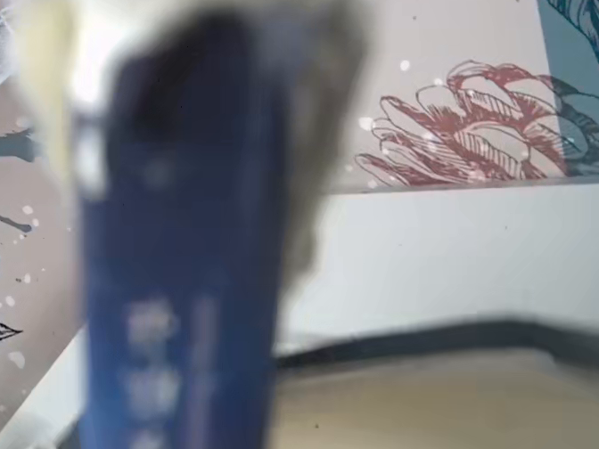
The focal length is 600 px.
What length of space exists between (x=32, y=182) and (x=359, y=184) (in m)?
0.44

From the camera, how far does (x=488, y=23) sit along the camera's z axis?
2.069 feet

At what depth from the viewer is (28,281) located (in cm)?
77.8

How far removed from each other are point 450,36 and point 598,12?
0.394 feet

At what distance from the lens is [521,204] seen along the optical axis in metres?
0.65

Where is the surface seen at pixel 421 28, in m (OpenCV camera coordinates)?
(0.113, -0.184, 0.657)

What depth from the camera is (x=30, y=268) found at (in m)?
0.78

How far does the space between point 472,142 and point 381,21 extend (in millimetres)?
157

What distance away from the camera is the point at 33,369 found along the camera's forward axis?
0.78m

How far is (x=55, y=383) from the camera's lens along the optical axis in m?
0.71

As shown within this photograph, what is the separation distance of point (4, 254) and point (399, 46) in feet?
1.78

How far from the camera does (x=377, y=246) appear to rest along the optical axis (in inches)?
26.86

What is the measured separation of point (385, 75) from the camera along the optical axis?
2.310 feet

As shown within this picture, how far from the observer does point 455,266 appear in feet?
2.03

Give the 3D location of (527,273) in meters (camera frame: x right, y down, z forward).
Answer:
(0.187, 0.041, 0.582)

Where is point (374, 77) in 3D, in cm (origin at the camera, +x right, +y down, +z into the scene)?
(7.4, -15.2, 71.2)
